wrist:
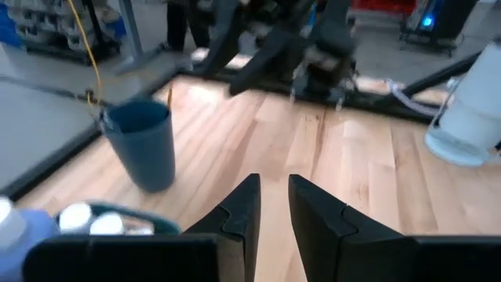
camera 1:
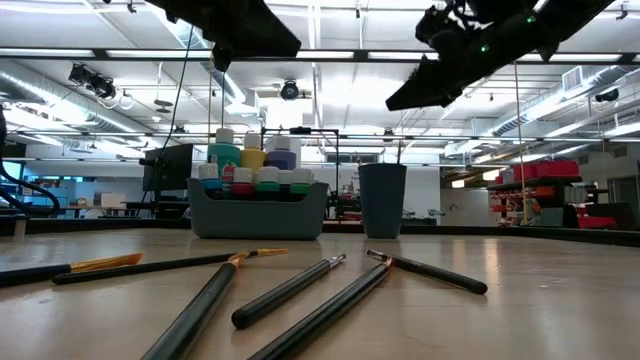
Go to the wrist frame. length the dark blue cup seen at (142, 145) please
Roughly 125 millimetres.
